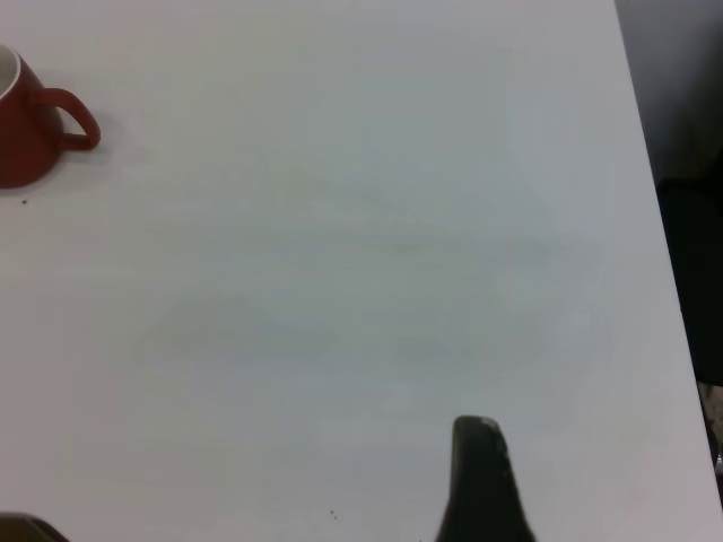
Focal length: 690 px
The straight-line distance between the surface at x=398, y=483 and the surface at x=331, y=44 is 16.3 inches.
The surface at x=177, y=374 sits 19.6 inches from the camera.
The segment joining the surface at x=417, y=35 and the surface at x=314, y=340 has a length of 13.0 inches.
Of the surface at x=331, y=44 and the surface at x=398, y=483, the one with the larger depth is the surface at x=331, y=44.
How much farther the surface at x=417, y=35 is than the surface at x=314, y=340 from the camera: 6.0 inches.
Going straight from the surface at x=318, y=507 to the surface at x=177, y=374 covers 5.5 inches.
